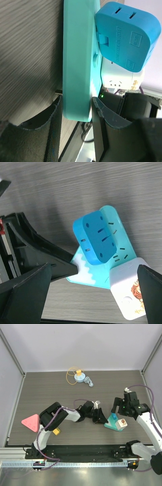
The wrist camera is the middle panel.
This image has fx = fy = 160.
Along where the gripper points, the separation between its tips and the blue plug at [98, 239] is 5.4 centimetres.
